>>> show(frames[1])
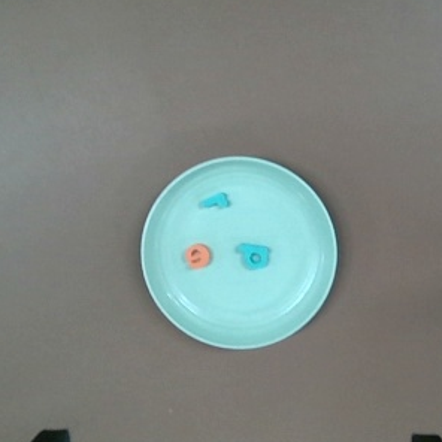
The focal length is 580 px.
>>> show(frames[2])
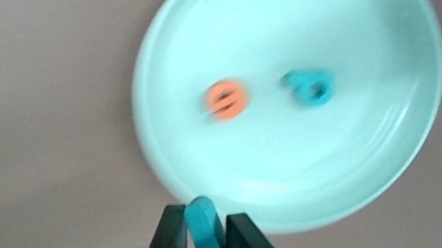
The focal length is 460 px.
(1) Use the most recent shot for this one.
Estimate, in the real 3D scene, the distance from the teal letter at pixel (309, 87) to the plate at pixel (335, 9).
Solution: 5.5 cm
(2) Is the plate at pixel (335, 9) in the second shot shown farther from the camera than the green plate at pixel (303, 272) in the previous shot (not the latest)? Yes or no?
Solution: No
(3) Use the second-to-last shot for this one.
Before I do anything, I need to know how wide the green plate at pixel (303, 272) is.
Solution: 20.1 cm
